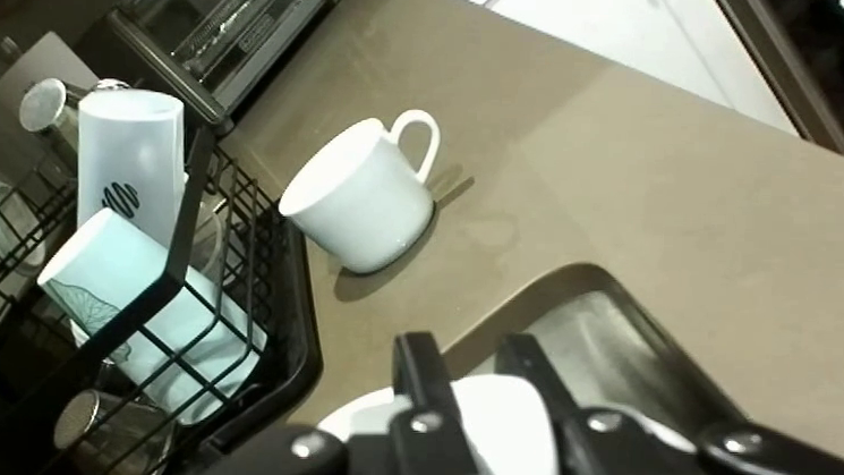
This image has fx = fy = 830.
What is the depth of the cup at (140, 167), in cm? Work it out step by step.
Physical size ≈ 6.9 cm
Edge pixels: (78, 166), (182, 168)
Size in pixels = sqrt((182 - 78)^2 + (168 - 166)^2) = 104 px
Depth = focal length * physical size / size in pixels = 830 * 6.9 / 104 = 55.1 cm
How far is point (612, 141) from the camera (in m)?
0.478
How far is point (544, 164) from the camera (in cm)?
51.6
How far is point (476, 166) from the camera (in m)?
0.597
